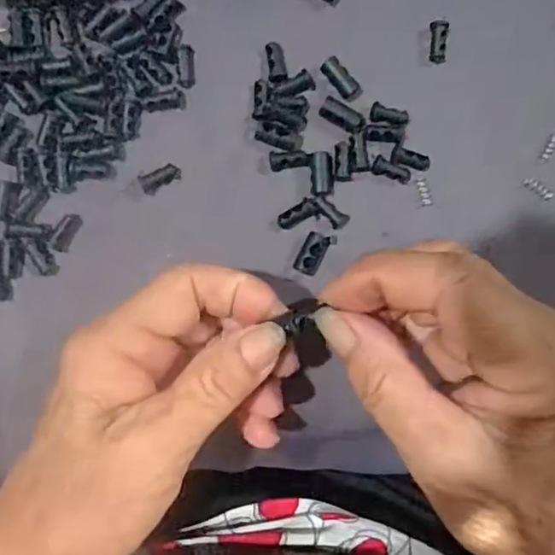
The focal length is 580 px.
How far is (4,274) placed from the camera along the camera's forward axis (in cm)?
24.6

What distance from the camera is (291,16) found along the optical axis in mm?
257

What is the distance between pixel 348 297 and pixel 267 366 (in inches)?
1.52

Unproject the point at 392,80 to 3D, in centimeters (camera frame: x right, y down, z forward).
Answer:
(5.2, -8.8, 26.1)

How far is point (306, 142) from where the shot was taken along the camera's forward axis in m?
0.258

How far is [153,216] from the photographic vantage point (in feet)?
0.837

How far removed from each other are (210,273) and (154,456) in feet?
0.212

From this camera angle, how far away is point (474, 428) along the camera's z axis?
168mm

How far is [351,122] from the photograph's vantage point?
0.832ft

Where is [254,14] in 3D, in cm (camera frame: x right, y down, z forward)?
(-1.0, -11.5, 25.5)

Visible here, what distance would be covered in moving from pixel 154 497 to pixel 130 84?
16.7cm

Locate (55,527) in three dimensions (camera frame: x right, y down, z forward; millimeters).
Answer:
(-65, 74, 172)

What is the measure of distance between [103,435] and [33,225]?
11.0cm

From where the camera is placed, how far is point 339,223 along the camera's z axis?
0.253 m

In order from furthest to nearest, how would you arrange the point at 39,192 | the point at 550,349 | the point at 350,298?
1. the point at 39,192
2. the point at 350,298
3. the point at 550,349

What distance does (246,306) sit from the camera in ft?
0.677

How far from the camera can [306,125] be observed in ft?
0.851

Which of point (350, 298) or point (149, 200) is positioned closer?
point (350, 298)

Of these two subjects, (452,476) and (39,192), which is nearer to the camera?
(452,476)

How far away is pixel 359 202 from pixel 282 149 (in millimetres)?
42

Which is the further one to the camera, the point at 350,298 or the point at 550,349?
the point at 350,298

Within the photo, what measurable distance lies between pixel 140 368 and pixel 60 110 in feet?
0.408

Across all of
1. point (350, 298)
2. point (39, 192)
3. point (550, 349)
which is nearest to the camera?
point (550, 349)
